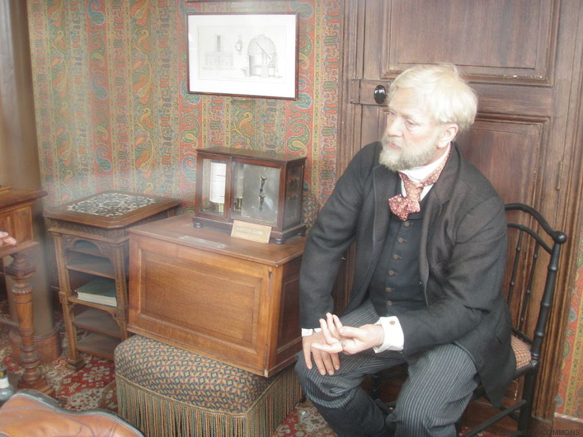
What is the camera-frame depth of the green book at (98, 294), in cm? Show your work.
Opposite edges: (75, 290), (116, 298)
True size across the line of sight ≈ 22.0 cm
Size in pixels = √((116 − 75)² + (298 − 290)²) = 42 px
Focal length ≈ 610 px
Depth = focal length × true size / size in pixels = 610 × 22.0 / 42 = 319.5 cm
